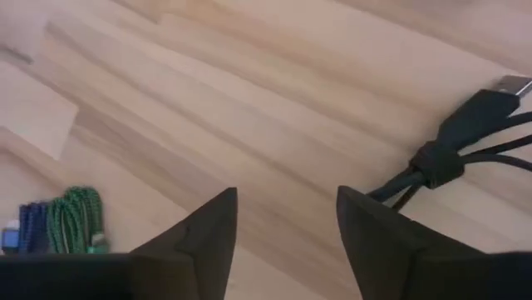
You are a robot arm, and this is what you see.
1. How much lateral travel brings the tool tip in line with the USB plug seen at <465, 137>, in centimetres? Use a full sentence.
Measured left/right from the fingertips, the USB plug seen at <465, 137> sits 8.1 cm right.
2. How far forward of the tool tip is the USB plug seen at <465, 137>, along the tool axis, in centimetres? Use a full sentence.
The axial distance from the jaws to the USB plug seen at <465, 137> is 2.0 cm.
